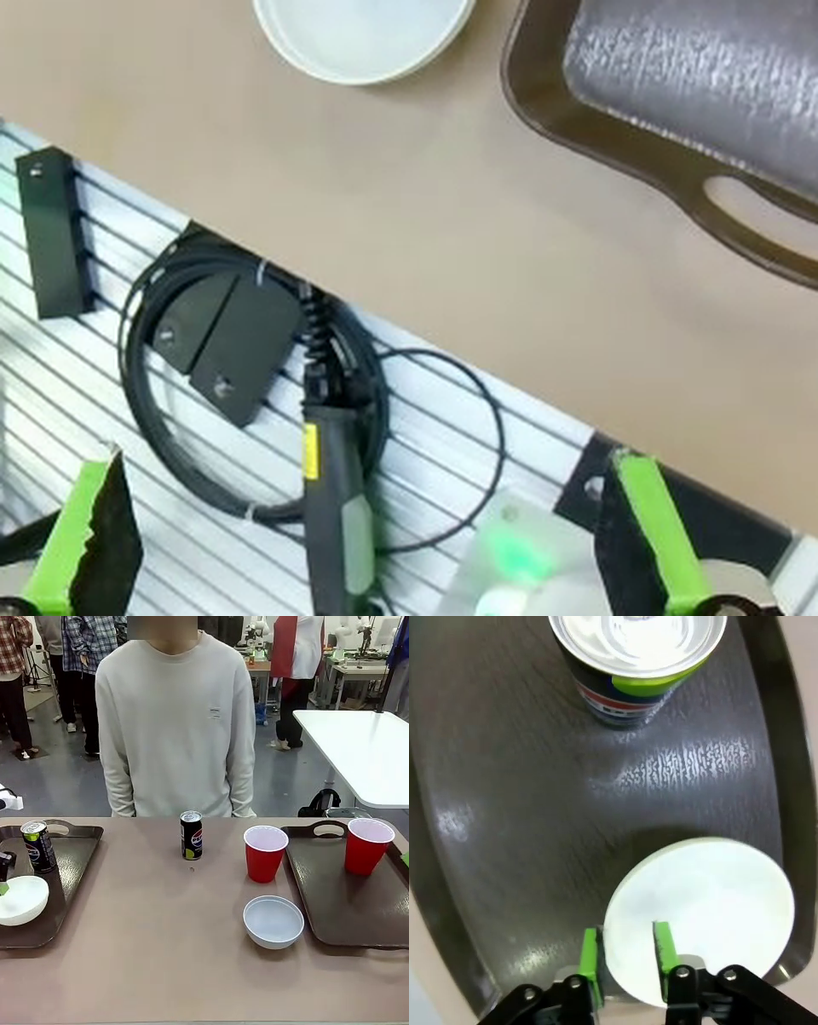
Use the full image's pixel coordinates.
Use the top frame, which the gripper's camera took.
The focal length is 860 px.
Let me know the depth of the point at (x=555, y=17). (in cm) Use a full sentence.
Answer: The camera is separated from the point at (x=555, y=17) by 36.3 centimeters.
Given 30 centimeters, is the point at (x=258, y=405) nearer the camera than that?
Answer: Nope
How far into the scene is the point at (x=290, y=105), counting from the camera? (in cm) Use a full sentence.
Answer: From the viewpoint of this photo, the point at (x=290, y=105) is 43.3 centimeters away.
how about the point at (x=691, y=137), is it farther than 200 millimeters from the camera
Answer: Yep
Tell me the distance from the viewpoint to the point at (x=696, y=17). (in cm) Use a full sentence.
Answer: The camera sees the point at (x=696, y=17) at a depth of 34.8 centimeters.
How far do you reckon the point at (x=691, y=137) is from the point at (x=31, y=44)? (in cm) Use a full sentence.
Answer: Between the point at (x=691, y=137) and the point at (x=31, y=44), the distance is 40.6 centimeters.
